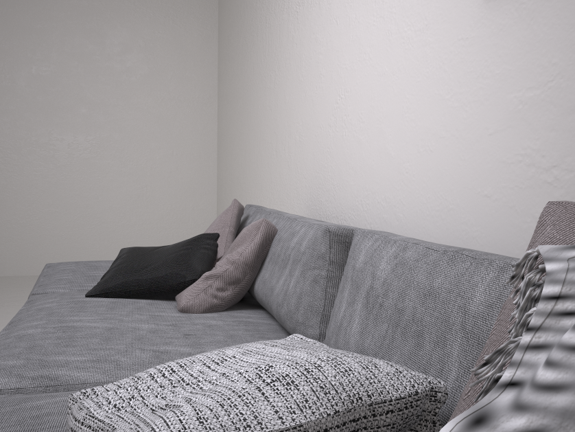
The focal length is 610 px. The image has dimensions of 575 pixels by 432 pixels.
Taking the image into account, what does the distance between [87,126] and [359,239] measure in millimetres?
4954

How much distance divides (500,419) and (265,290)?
1.42 metres

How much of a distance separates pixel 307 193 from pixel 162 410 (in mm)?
2187

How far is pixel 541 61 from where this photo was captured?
3.90ft

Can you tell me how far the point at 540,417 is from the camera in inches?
15.5

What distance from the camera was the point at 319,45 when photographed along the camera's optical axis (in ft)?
8.77

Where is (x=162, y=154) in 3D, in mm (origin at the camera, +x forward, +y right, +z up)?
(5958, -1208, 601)

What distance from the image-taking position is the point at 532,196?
1223 mm

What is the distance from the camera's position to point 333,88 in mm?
2487

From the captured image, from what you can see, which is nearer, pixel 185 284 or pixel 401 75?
pixel 401 75

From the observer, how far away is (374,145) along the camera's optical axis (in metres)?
2.05

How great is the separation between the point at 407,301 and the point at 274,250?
36.3 inches

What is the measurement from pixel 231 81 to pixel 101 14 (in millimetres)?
1589

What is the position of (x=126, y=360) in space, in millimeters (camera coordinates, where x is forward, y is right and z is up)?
(1434, -371, -335)

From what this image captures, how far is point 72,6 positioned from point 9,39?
0.63 m

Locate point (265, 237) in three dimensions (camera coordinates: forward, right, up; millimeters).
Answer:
(1957, -69, -70)

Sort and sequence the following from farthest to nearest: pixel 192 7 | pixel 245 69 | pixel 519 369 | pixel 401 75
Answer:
pixel 192 7 > pixel 245 69 > pixel 401 75 > pixel 519 369

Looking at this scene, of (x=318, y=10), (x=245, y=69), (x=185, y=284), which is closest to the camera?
(x=185, y=284)

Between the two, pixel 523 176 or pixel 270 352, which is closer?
pixel 270 352

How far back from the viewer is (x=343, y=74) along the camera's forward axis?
236 centimetres

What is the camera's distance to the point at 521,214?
4.12 ft

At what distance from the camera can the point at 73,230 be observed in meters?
5.80

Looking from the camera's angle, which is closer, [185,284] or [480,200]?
[480,200]
